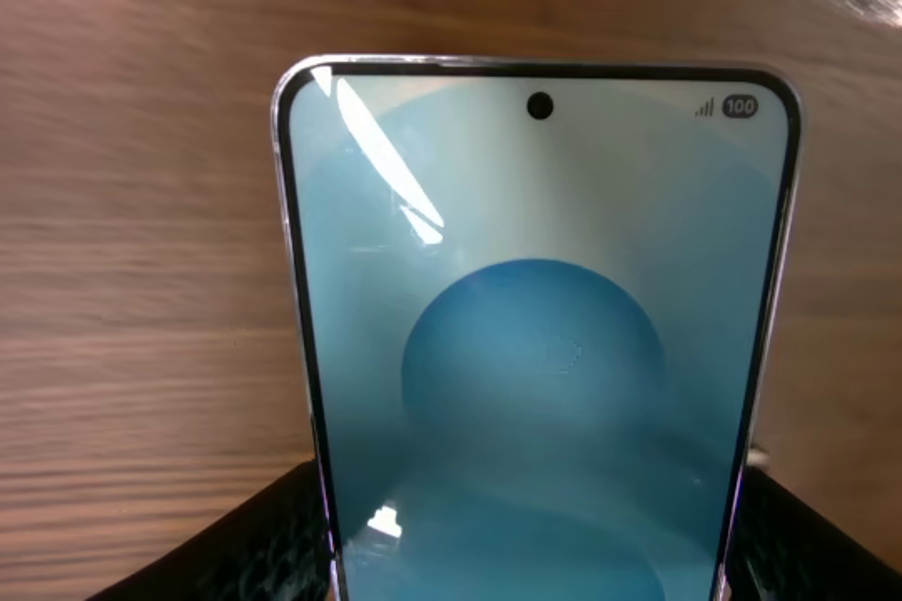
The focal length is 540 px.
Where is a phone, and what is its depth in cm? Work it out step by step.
Position in the image: (538, 202)
Endpoints: (301, 328), (769, 328)
Apparent span = 769 - 301 = 468 px
Real span ≈ 6.7 cm
Depth = focal length × real span / apparent span = 540 × 6.7 / 468 = 7.7 cm
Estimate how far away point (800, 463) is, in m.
0.193
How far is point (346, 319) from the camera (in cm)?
7.6
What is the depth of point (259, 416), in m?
0.130
